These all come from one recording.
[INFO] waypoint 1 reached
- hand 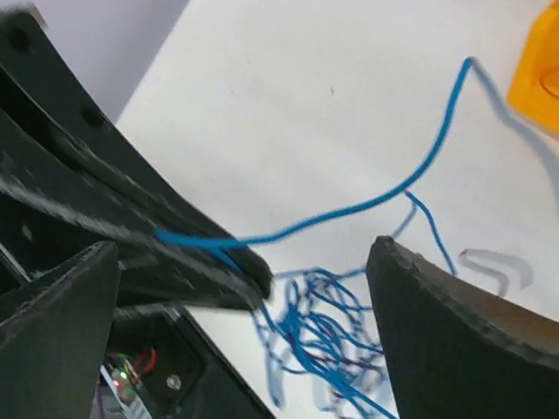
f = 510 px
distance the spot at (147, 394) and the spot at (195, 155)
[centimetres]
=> 26.9
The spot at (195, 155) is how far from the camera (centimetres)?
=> 58.8
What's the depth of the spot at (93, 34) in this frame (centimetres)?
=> 66.7
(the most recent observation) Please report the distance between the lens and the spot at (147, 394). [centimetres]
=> 53.5
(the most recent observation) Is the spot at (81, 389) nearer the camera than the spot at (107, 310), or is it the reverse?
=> spot at (81, 389)
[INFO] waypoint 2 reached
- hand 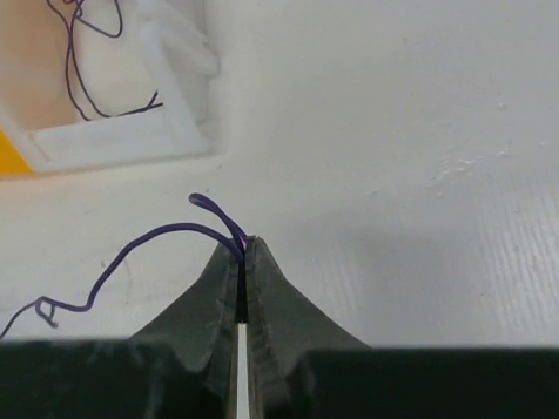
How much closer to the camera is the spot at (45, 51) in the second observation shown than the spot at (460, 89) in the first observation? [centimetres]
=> 11.4
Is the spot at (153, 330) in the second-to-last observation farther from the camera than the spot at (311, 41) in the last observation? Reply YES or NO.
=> YES
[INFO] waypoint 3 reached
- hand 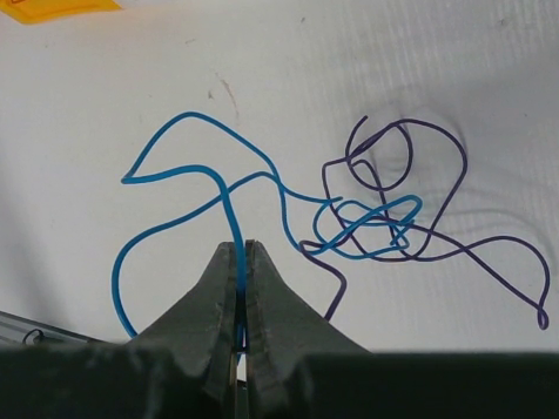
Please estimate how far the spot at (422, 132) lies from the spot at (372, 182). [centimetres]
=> 4.1
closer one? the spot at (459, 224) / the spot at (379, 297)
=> spot at (459, 224)
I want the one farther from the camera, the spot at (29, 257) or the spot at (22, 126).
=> spot at (29, 257)
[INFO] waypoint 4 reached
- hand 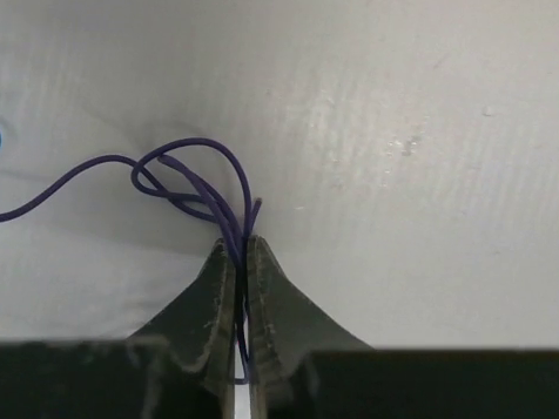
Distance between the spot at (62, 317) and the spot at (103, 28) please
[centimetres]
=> 8.6
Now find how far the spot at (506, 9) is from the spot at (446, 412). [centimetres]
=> 14.5
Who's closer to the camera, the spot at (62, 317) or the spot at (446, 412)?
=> spot at (446, 412)
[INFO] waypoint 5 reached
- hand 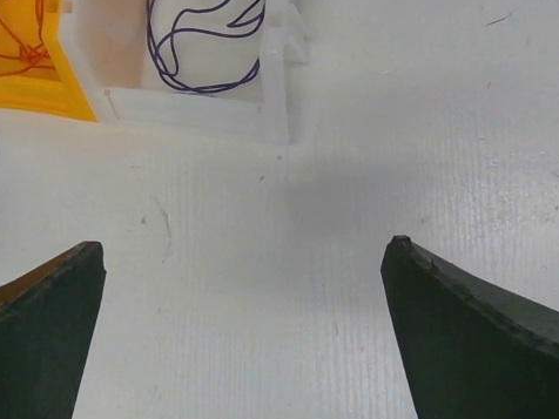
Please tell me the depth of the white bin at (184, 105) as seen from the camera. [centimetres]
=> 28.0
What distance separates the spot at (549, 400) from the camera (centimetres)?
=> 7.2
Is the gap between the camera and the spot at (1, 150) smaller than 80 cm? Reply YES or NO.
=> YES
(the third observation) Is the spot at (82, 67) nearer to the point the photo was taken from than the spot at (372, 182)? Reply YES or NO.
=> NO
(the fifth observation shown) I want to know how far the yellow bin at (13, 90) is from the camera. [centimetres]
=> 30.1
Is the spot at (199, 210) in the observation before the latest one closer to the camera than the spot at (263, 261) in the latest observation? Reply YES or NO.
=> YES
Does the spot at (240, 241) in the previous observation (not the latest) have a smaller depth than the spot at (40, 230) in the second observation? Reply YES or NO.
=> YES
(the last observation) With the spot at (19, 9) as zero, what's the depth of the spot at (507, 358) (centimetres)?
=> -25.7
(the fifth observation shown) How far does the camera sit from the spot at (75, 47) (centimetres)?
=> 25.6
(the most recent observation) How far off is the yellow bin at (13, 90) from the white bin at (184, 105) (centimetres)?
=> 11.6
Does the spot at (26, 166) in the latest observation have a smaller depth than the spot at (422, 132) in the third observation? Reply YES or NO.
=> NO
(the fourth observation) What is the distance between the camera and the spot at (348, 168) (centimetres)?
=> 15.1
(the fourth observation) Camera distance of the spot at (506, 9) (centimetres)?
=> 14.7
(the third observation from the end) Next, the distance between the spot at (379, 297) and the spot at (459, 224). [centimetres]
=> 7.3
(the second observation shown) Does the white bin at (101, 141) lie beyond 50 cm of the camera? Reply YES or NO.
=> NO
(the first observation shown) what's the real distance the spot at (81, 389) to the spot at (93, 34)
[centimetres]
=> 65.6
